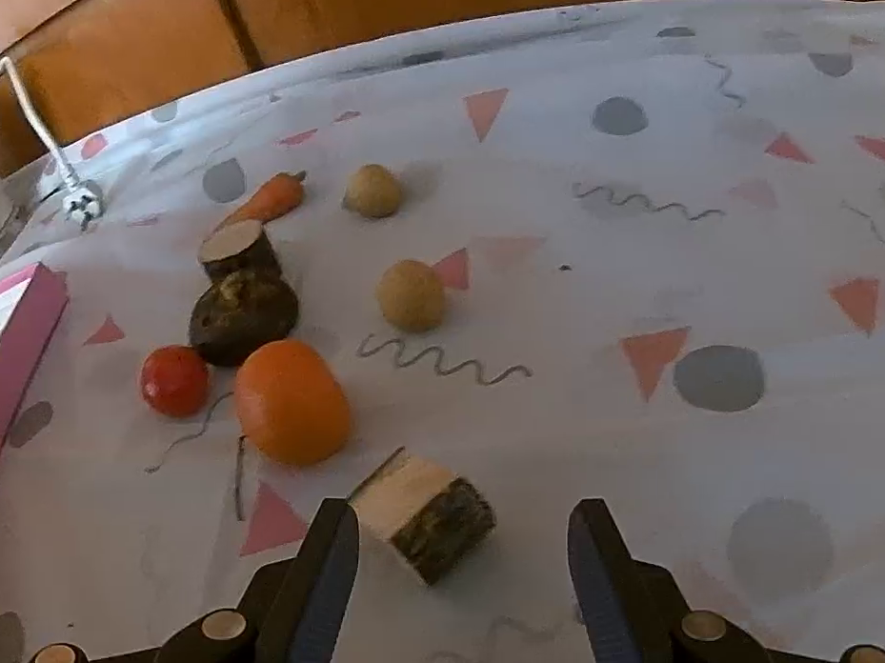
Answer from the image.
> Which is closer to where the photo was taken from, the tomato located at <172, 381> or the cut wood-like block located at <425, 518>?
The cut wood-like block.
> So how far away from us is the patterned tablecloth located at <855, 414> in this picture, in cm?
15.0 cm.
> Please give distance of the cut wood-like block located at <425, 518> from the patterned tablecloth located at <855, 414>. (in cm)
13.2 cm.
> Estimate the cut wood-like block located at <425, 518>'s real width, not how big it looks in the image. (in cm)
3.2 cm.
